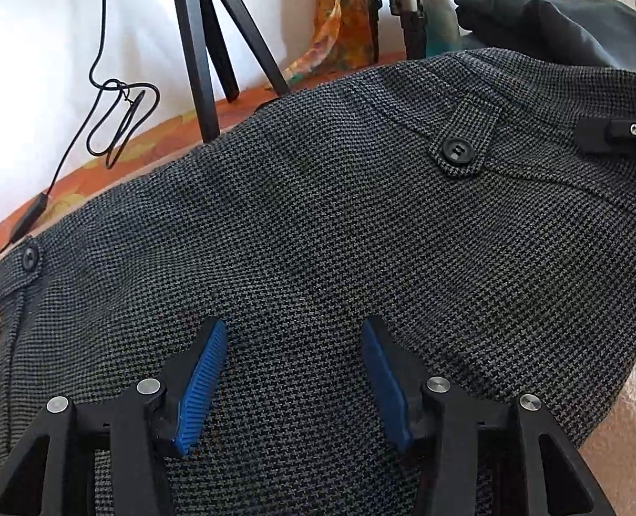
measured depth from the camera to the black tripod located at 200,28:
17.6 cm
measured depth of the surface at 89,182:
25.9 cm
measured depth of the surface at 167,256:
14.1 cm
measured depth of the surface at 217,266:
13.6 cm
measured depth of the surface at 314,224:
14.1 cm
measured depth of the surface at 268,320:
12.1 cm
